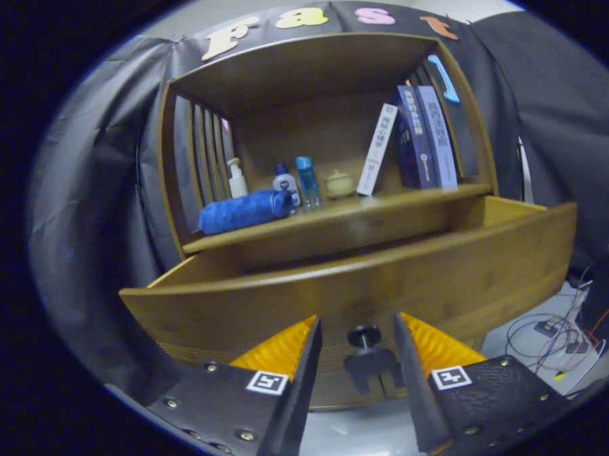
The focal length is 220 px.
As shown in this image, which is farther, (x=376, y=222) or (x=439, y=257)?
(x=376, y=222)

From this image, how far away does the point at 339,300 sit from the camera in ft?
0.498

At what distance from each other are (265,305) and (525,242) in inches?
9.20

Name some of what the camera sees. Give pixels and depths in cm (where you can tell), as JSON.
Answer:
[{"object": "rolled blue cloth", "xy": [244, 210], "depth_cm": 37.6}, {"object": "tall clear blue bottle", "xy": [307, 182]}, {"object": "drawer", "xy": [393, 279], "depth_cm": 14.4}, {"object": "small pale lidded pot", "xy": [339, 183], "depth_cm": 52.8}, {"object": "white pump bottle", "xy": [236, 179], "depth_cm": 56.1}, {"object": "wooden cabinet", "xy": [325, 70], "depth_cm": 40.2}]

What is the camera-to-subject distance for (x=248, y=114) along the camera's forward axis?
0.609 metres

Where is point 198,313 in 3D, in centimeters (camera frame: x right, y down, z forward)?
(-10.3, 8.6, 17.4)

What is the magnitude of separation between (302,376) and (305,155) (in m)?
0.636

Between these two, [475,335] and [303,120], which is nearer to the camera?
[475,335]

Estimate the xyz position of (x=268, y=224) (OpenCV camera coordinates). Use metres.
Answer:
(-0.060, -0.007, 0.364)

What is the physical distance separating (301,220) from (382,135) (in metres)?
0.295

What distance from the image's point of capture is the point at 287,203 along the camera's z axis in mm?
415

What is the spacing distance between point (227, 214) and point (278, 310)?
26.6cm

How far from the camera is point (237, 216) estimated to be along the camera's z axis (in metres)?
0.377

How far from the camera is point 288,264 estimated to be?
0.483 metres

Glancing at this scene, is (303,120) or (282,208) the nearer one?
(282,208)

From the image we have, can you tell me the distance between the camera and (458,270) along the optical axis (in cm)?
13.7

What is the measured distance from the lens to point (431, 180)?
38.1 cm

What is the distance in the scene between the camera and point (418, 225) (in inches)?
17.71
